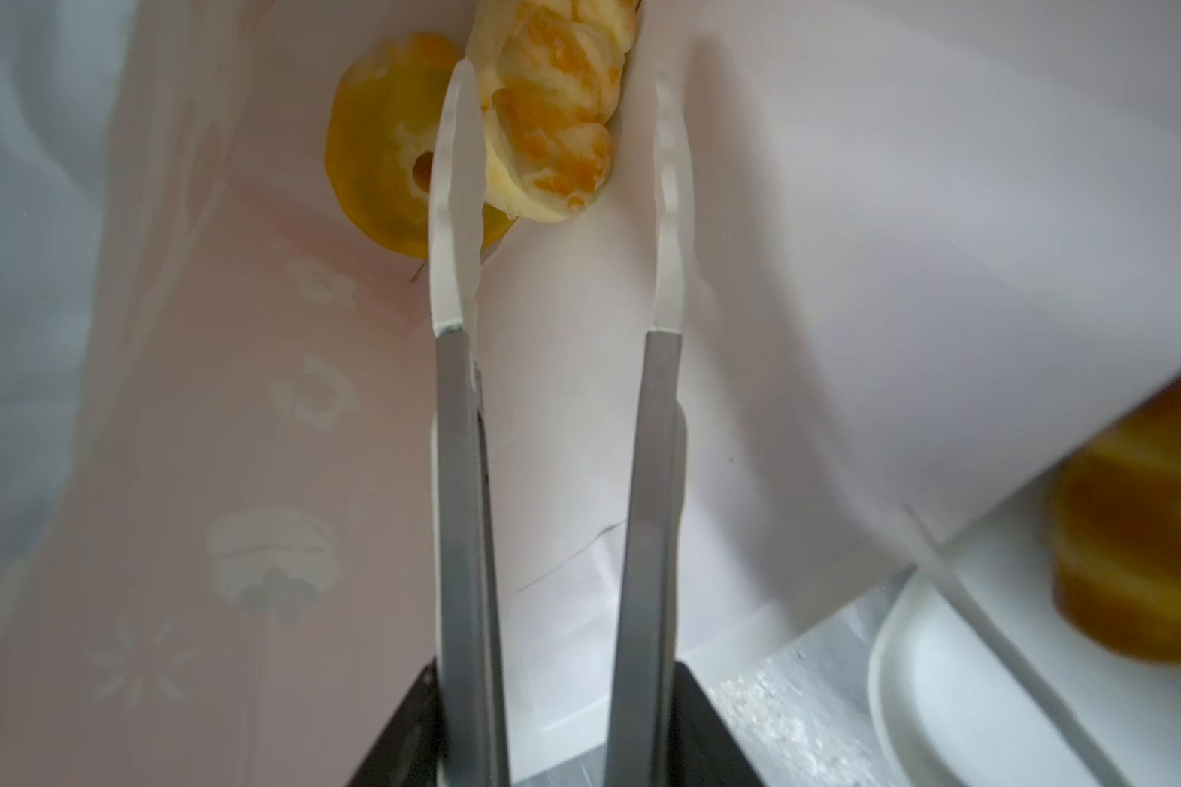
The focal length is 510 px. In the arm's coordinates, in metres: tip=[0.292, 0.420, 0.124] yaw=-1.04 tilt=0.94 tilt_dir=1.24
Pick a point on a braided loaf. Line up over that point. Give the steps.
Braided loaf: at (550, 119)
Where the gripper would land: (546, 688)
Error right in the image ≈ -0.029 m
Error up in the image ≈ 0.149 m
Image right, in the arm's axes = (cos(yaw), sin(yaw)) = (cos(-1.04), sin(-1.04)) = (0.506, -0.862)
Image up, in the arm's axes = (-sin(yaw), cos(yaw)) = (0.862, 0.506)
Move = error right * image right + error up * image up = -0.029 * (0.506, -0.862) + 0.149 * (0.862, 0.506) = (0.114, 0.100) m
Target = tip + move = (0.292, 0.420) + (0.114, 0.100) = (0.406, 0.520) m
Distance to move = sqrt(0.114^2 + 0.100^2) = 0.152 m
Lined up before the move (within 0.02 m)? 0.152 >= 0.02, so no
